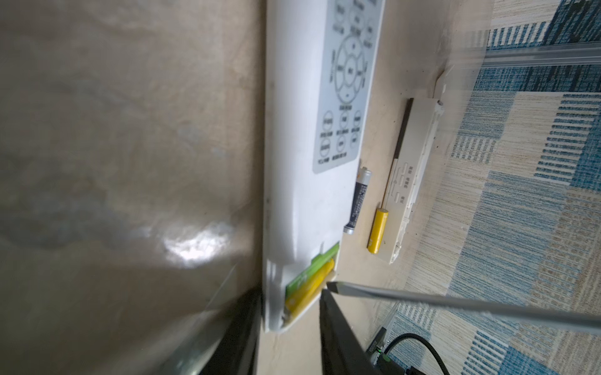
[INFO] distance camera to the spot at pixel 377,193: 19.2 cm
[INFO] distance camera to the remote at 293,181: 7.0 cm
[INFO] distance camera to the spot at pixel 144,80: 4.6 cm
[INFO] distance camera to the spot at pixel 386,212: 20.0 cm
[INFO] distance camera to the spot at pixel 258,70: 6.5 cm
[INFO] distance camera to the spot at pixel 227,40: 5.6 cm
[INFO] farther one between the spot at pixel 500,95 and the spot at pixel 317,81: the spot at pixel 500,95
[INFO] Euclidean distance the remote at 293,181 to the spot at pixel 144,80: 4.6 cm
